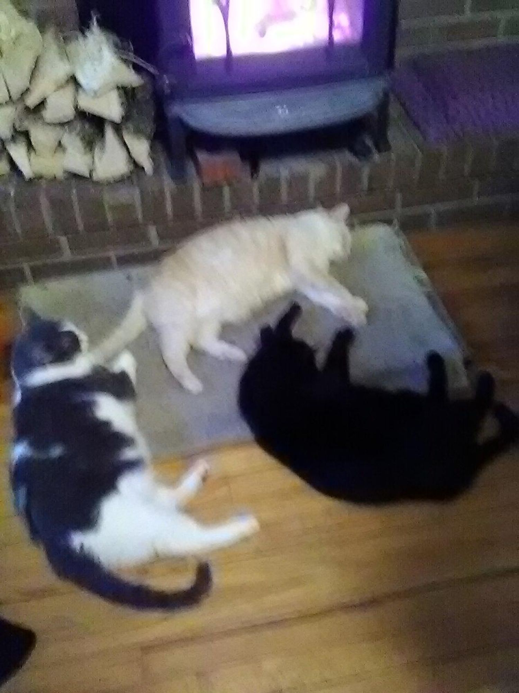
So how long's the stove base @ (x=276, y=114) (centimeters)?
My estimate is 49.1cm.

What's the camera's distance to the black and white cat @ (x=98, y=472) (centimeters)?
Depth: 213.7cm.

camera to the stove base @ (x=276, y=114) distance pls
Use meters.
The depth is 2.568m.

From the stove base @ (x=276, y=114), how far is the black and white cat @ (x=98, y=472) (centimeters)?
~92.0cm

